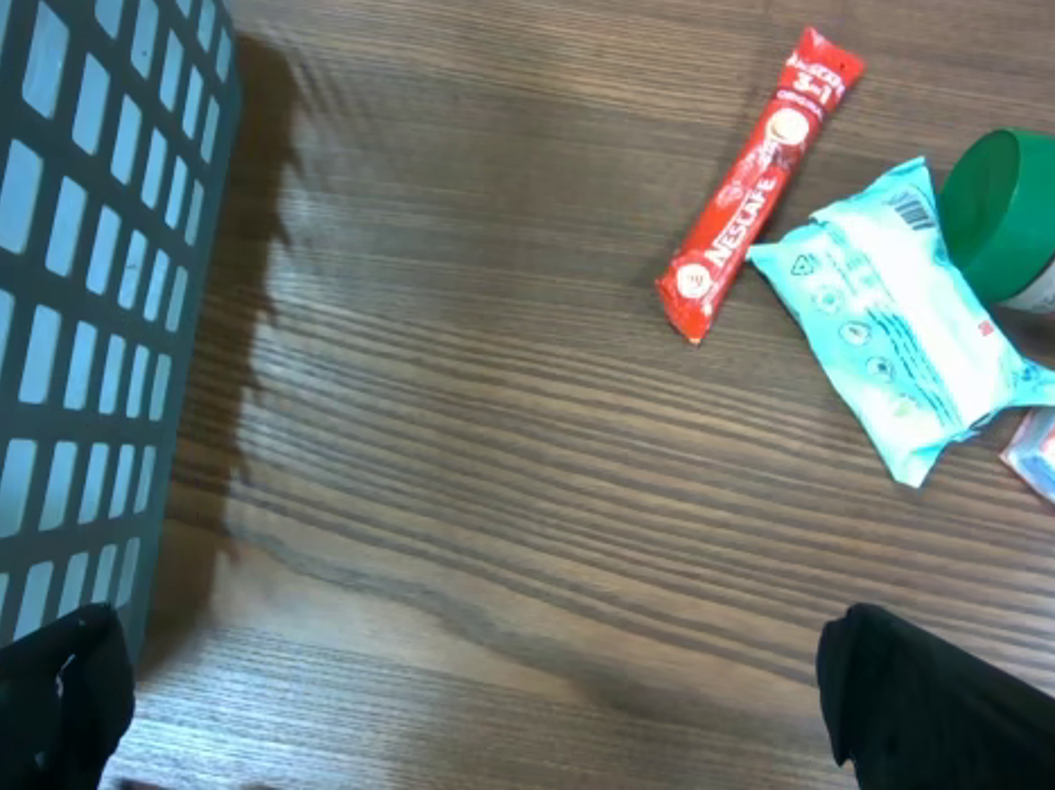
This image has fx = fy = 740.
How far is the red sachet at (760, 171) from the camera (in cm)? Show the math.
Actual size ≈ 14.9 cm
Opposite edges: (671, 321), (835, 48)
Size in the image = √((835 − 671)² + (321 − 48)²) = 318 px
Distance from the camera = focal length × actual size / size in the image = 740 × 14.9 / 318 = 34.7 cm
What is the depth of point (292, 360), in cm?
34.2
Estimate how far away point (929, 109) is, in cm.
34.1
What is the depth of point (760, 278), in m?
0.34
